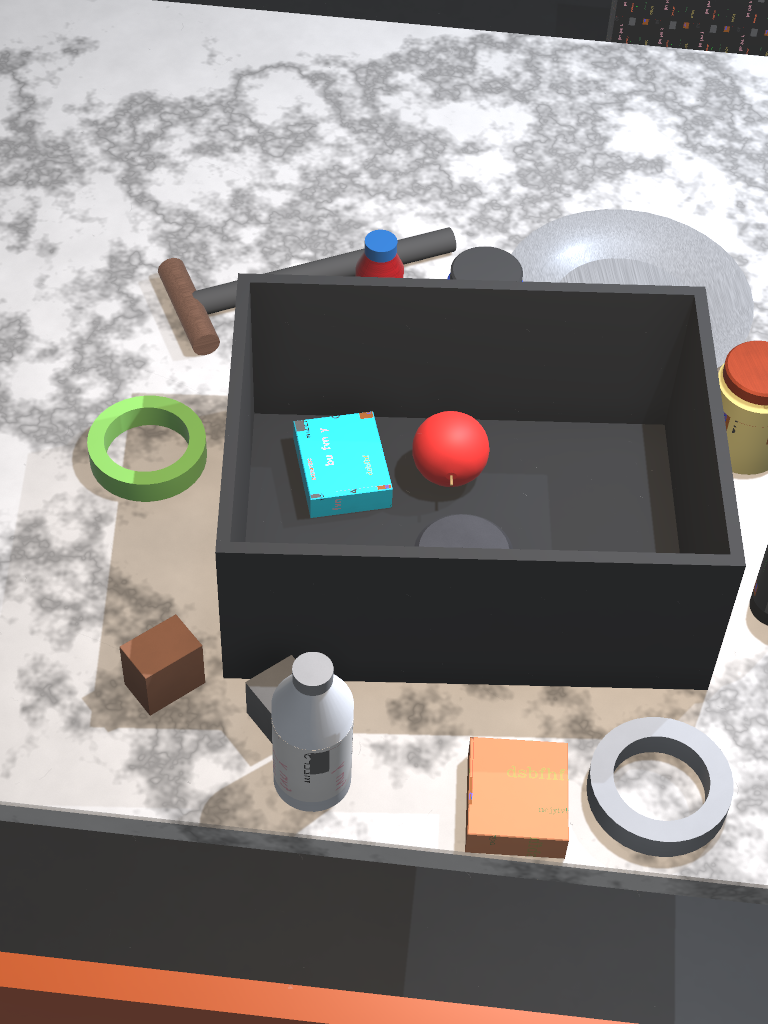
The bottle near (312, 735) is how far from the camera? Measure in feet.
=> approx. 4.4 feet
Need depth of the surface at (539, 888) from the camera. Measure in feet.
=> approx. 7.5 feet
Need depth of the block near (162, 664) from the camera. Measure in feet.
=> approx. 4.8 feet
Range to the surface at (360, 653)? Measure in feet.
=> approx. 4.8 feet
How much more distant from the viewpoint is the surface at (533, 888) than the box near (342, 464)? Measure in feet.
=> approx. 2.2 feet
